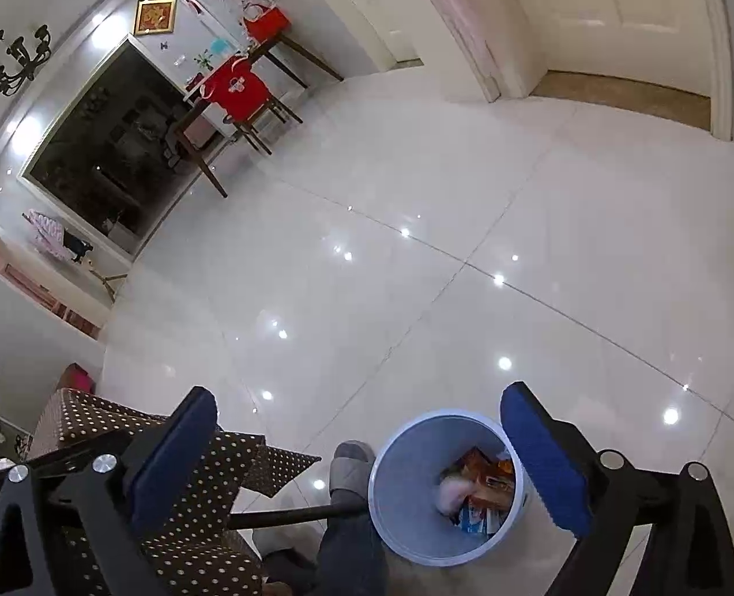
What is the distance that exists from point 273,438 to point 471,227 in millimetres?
935

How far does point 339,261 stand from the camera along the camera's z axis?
1373 millimetres

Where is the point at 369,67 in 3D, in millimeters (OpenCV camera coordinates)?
(33, -1793, 2363)

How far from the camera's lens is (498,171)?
113.9 cm

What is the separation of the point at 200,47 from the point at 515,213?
4.303m

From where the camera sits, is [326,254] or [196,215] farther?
[196,215]

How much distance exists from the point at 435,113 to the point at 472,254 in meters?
0.959

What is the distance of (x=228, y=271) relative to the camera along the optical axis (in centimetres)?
191.6

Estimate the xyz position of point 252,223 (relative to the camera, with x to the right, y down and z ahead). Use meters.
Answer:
(-0.700, -0.455, 2.072)

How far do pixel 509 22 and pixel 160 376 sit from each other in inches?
98.29

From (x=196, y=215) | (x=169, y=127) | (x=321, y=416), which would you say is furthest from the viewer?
(x=169, y=127)

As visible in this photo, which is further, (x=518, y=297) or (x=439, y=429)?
(x=518, y=297)

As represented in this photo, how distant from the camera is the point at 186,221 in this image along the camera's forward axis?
3119 millimetres

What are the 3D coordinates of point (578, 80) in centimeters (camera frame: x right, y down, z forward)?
(92.6, -93.1, 112.9)

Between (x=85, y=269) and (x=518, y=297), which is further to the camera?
(x=85, y=269)

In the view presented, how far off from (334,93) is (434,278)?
2352 millimetres

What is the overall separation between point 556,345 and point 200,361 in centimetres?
153.5

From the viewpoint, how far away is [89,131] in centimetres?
331.2

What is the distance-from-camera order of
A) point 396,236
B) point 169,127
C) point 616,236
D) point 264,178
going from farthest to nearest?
1. point 169,127
2. point 264,178
3. point 396,236
4. point 616,236

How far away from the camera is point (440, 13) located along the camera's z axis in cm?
103.8

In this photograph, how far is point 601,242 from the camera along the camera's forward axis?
0.789 meters

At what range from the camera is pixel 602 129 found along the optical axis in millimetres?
947

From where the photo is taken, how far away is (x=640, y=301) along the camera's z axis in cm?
65.9
